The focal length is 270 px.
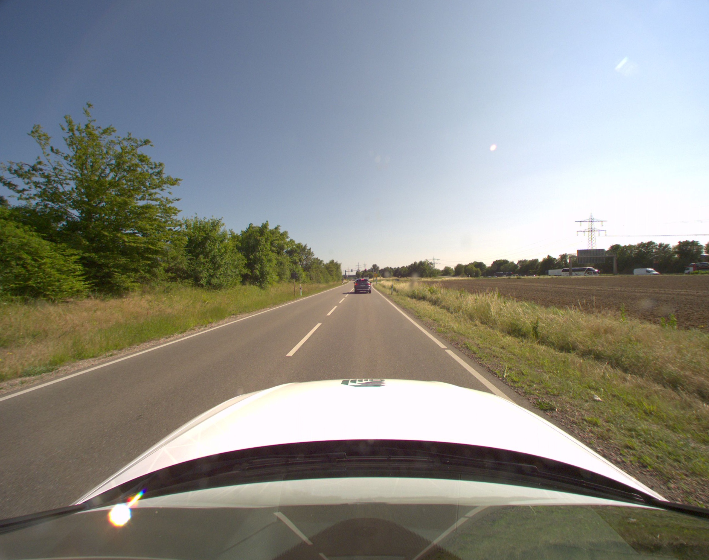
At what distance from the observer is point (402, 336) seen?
6.98 meters

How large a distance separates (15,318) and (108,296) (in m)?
3.94

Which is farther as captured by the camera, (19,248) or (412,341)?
(19,248)

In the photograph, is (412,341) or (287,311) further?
(287,311)

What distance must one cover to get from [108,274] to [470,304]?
1475 centimetres

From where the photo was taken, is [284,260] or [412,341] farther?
[284,260]

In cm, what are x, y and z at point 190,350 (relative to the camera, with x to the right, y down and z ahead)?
(-369, 156, 578)

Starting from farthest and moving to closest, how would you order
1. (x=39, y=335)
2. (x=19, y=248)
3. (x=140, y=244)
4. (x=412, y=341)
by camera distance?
(x=140, y=244), (x=19, y=248), (x=39, y=335), (x=412, y=341)

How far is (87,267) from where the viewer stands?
10.0 metres

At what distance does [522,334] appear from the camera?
23.7 feet

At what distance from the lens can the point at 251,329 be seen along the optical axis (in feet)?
27.3

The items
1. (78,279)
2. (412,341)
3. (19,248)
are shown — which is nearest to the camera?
(412,341)

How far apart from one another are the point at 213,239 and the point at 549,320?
764 inches

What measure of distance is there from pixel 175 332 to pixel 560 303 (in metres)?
18.2

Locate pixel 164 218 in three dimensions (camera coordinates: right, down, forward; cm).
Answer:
(-912, -277, 1241)

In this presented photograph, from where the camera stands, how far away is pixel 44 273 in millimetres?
8102

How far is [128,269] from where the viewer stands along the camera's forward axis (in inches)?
438

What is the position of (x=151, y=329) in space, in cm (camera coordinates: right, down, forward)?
(-595, 143, 757)

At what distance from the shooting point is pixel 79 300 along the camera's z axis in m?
9.16

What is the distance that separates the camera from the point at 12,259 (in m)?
7.54

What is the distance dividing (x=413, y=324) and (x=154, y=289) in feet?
40.5

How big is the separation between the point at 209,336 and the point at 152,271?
8.49 meters

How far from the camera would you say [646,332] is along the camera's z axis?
210 inches
